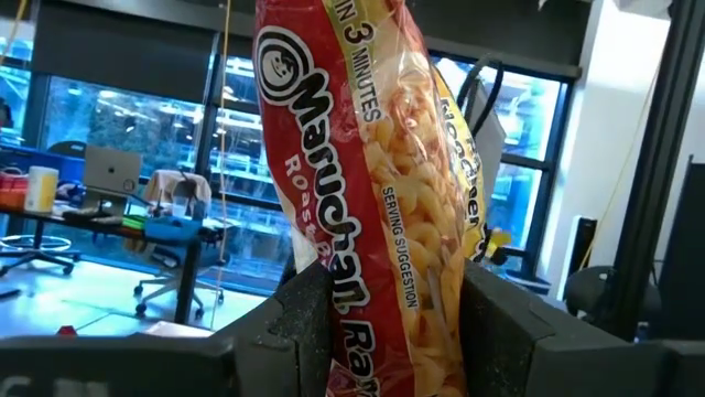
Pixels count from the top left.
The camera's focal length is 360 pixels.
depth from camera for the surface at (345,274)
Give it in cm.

about 8.5 cm

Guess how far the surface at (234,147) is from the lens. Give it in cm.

about 330.3 cm

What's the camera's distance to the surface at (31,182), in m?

about 1.758 m

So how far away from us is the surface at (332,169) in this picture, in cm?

about 8.5 cm

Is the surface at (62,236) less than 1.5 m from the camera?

no

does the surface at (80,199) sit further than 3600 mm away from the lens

no

